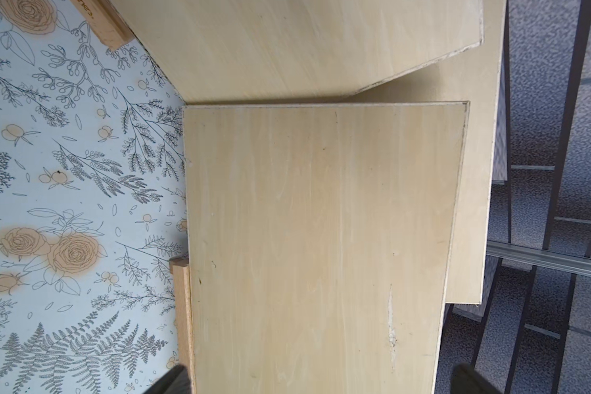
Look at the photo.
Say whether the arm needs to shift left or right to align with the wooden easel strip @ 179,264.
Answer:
Left
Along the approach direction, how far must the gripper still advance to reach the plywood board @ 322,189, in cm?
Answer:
20.1 cm
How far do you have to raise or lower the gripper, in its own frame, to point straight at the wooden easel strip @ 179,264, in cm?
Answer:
Down: 11.3 cm
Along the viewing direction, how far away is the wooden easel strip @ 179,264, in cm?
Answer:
34.8 cm
